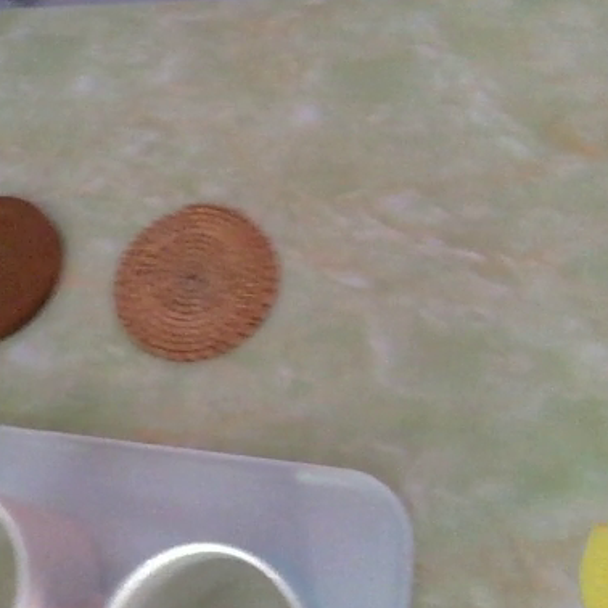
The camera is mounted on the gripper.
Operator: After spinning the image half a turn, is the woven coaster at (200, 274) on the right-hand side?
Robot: yes
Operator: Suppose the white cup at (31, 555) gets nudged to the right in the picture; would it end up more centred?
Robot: yes
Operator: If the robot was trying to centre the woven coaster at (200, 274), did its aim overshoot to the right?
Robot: yes
